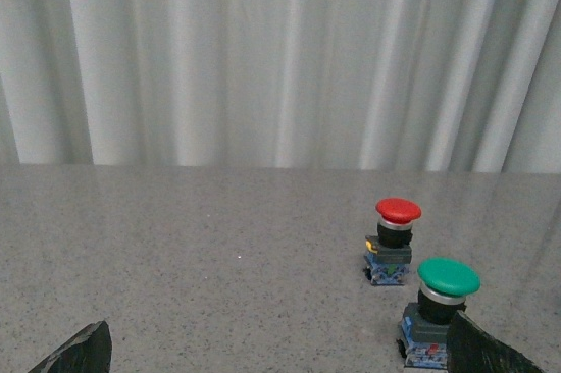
Before the grasp: does the red-capped button at (399, 211) fit within a 0.7 inches grip aperture? Return a boolean. false
please estimate depth for the green-capped button at (446, 275)
Measure in inches. 10.4 inches
